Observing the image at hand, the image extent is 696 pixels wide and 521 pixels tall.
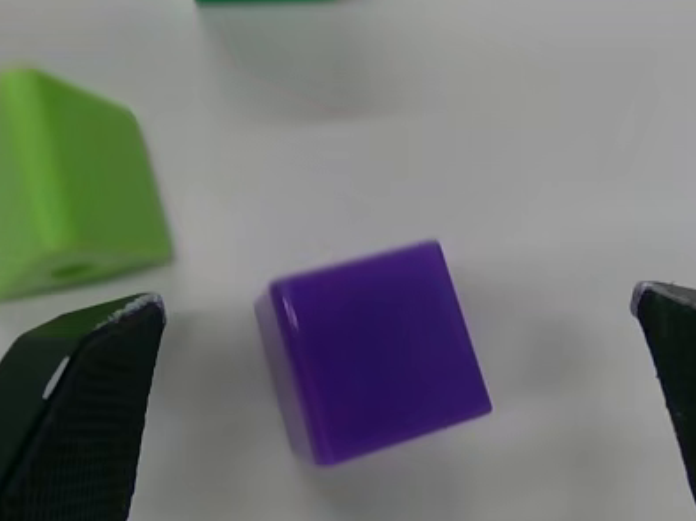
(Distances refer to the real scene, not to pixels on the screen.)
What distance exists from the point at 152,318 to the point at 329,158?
5.6 centimetres

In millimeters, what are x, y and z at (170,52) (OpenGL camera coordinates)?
(-36, 43, -141)

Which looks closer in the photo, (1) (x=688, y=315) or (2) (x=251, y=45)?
(1) (x=688, y=315)

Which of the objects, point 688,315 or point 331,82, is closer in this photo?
point 688,315

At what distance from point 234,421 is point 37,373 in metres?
0.06

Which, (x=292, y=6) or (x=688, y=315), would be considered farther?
(x=292, y=6)

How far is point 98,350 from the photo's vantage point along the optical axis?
77 mm

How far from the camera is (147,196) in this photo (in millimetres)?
123

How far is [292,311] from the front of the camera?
0.351ft

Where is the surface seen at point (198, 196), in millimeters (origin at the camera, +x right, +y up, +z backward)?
(-29, 12, -134)

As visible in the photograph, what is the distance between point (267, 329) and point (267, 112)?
0.05 metres

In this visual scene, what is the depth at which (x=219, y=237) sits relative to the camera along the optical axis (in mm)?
132

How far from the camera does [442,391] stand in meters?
0.11

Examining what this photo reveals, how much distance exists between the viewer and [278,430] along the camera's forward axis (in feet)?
0.41

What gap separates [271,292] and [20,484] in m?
0.05

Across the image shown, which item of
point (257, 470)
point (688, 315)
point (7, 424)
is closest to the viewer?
point (7, 424)

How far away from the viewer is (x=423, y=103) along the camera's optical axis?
5.97 inches

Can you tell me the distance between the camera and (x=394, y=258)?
113 mm

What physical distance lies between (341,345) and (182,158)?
0.174ft

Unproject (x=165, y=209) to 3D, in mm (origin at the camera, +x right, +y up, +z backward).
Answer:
(-35, 10, -131)

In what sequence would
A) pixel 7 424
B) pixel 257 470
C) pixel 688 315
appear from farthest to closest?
pixel 257 470 → pixel 688 315 → pixel 7 424

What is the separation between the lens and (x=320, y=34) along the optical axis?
5.87 inches
